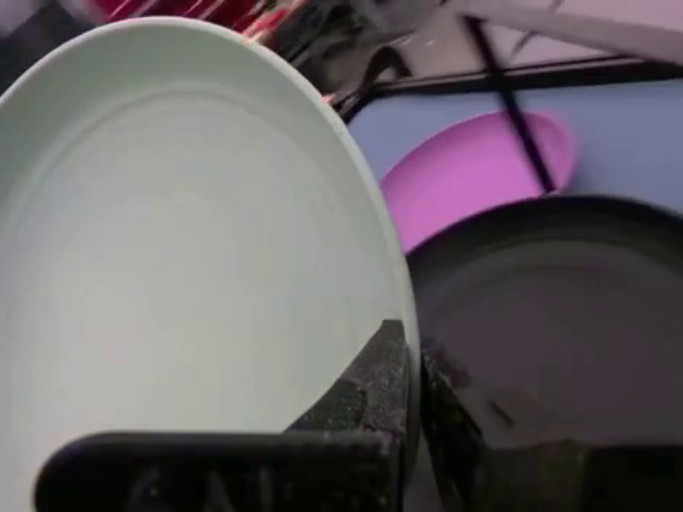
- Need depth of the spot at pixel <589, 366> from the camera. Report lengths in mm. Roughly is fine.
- Approximately 200 millimetres
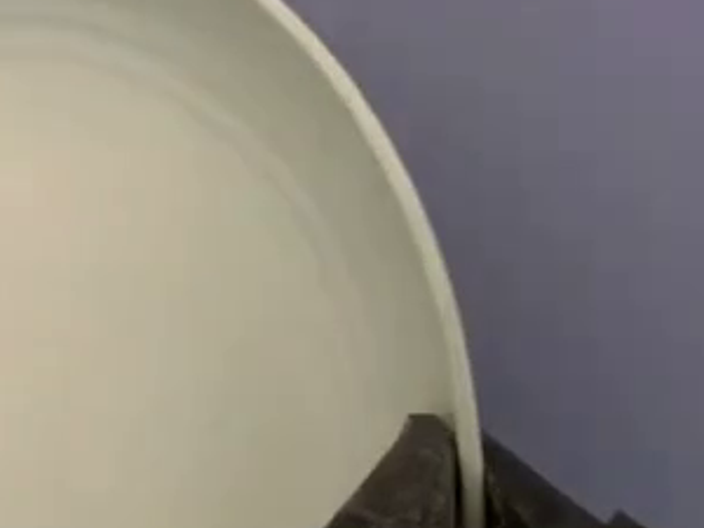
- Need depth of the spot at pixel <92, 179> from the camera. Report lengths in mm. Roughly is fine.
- Approximately 141 millimetres
